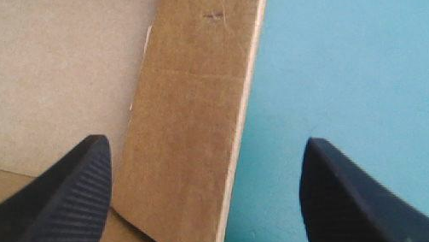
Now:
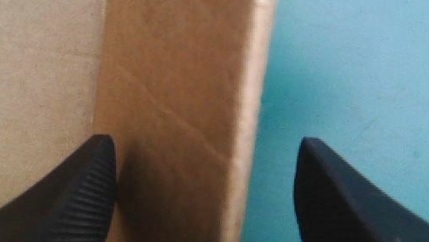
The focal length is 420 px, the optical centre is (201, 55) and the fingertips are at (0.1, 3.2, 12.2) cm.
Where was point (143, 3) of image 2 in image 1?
[186, 34]
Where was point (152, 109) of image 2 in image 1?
[193, 80]
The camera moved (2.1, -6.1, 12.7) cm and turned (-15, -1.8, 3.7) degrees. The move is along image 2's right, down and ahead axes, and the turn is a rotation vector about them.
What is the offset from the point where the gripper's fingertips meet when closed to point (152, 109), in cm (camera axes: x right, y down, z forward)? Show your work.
In image 1: (193, 80)
Lens distortion: small
Without the rotation = (193, 80) rotated by (15, 1.8, -3.7) degrees = (204, -31)
Shift in y = -31 - 109 = -140 px
Pixels from centre = -31 - 55 = -86 px
Depth = (focal length * move down - pixels from centre * move ahead) / shift = (420 * (-6.1) - (-86) * 12.7) / (-140) = (-2562 - (-1092.2)) / (-140) = -1469.8 / (-140) = 10.5 cm
Right of the camera = (x - centre x) * depth / focal length = (152 - 201) * 10.5 / 420 = -1.2 cm
Down from the camera = (y - centre y) * depth / focal length = (109 - 55) * 10.5 / 420 = 1.4 cm
From the fingertips = (right, down, depth) - fingertips = (-1.2, 1.4, 10.5) - (0.1, 3.2, 12.2) = (-1.3, -1.8, -1.7) cm
If I closed now, would that point be between the fingertips? no
